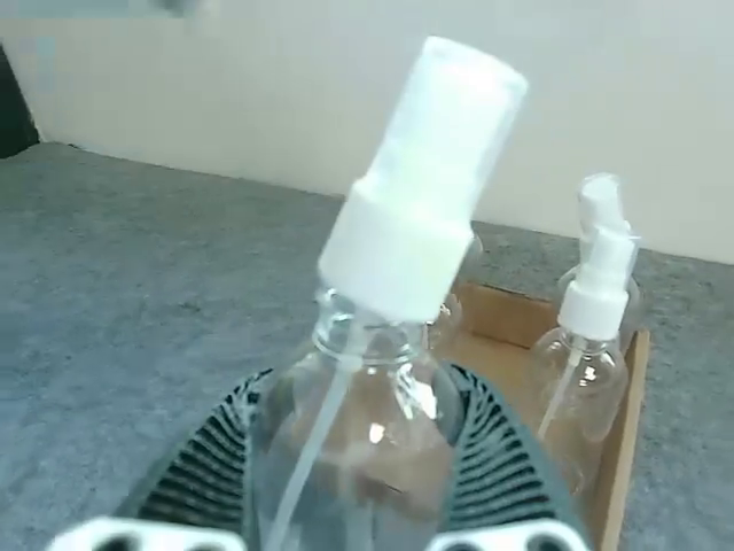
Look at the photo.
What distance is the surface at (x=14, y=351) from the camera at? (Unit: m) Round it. approximately 0.36 meters
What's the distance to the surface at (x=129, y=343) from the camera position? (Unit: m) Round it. approximately 0.37 meters
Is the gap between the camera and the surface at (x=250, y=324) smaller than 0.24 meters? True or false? false
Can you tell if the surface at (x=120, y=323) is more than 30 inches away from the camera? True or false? false
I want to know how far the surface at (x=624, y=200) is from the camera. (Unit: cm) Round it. approximately 42 centimeters
